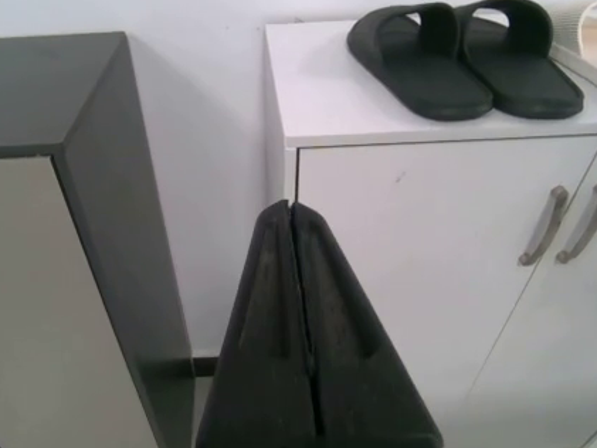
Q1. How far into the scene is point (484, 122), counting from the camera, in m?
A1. 0.299 m

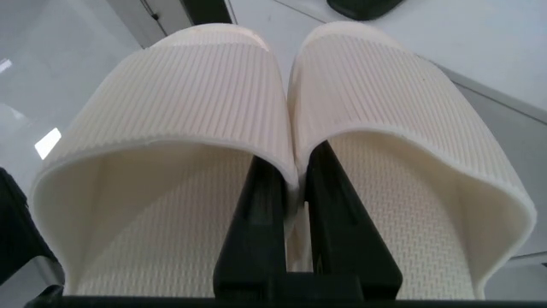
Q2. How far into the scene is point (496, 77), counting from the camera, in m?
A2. 0.247 m

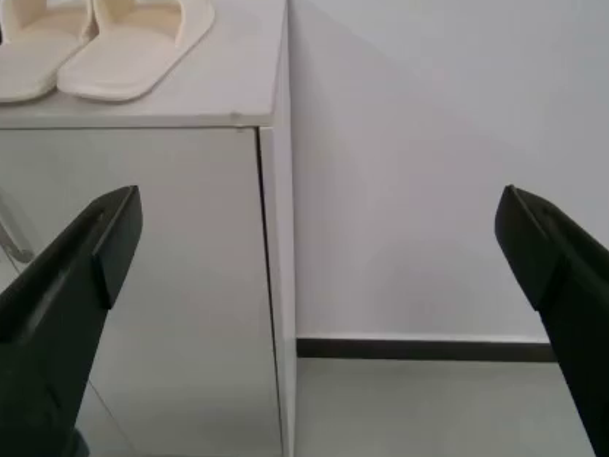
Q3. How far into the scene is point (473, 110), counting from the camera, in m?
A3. 0.586 m

